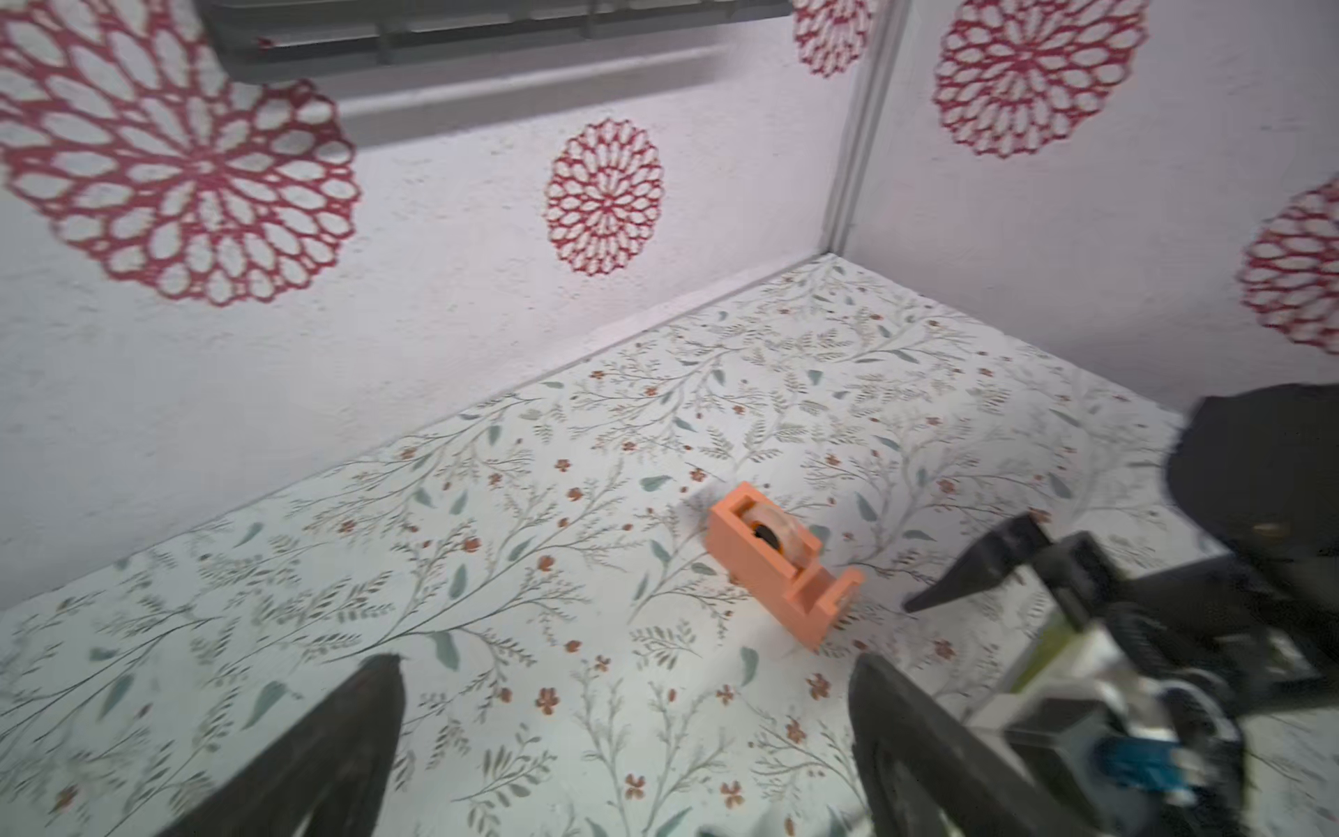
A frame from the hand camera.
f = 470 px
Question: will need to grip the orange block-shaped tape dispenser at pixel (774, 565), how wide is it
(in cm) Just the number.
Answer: 6.8

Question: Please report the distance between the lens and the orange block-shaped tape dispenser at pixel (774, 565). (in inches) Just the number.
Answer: 13.6

